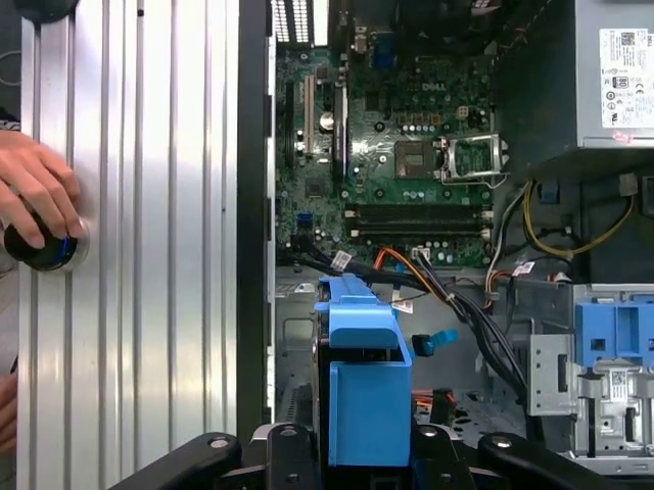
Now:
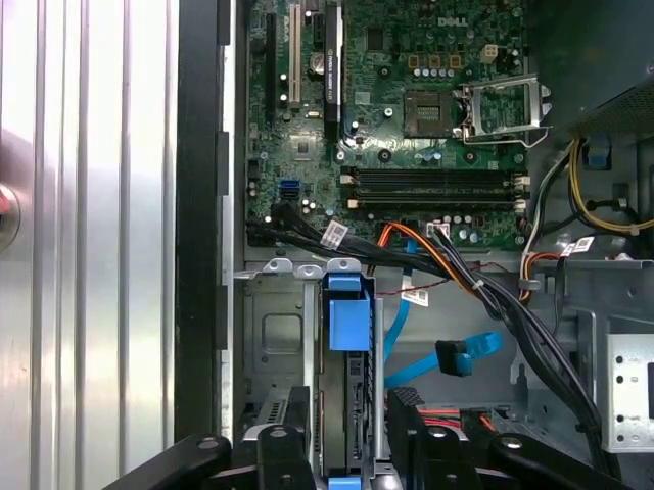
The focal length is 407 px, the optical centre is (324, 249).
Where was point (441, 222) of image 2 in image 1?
[424, 247]
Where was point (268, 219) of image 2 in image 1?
[288, 245]
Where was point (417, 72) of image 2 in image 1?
[405, 128]
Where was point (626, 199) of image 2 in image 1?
[571, 227]
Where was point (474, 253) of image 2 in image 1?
[451, 270]
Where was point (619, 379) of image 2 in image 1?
[538, 365]
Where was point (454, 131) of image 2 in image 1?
[434, 173]
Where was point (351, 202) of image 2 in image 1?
[353, 232]
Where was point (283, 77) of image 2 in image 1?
[300, 132]
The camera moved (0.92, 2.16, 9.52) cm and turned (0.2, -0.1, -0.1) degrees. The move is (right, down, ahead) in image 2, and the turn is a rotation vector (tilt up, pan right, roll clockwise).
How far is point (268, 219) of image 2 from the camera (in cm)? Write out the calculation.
Same point in image 1: (288, 245)
Lens distortion: small
With the camera's turn undone = (288, 245) rotated by (-0.2, 0.1, 0.1) degrees = (289, 246)
Disparity in y = 246 - 219 = 27 px
Pixels from centre = 246 - 249 = -3 px
Depth = (focal length × move down - pixels from centre × move ahead) / disparity = (407 × 2.16 - (-3) × 9.52) / 27 = (879.12 - (-28.56)) / 27 = 907.68 / 27 = 33.6 cm
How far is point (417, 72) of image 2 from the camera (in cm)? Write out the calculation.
Same point in image 1: (405, 128)
Lens distortion: small
With the camera's turn undone = (405, 128) rotated by (-0.2, 0.1, 0.1) degrees = (406, 130)
Disparity in y = 130 - 72 = 58 px
Pixels from centre = 130 - 249 = -119 px
Depth = (focal length × move down - pixels from centre × move ahead) / disparity = (407 × 2.16 - (-119) × 9.52) / 58 = (879.12 - (-1132.88)) / 58 = 2012 / 58 = 34.7 cm
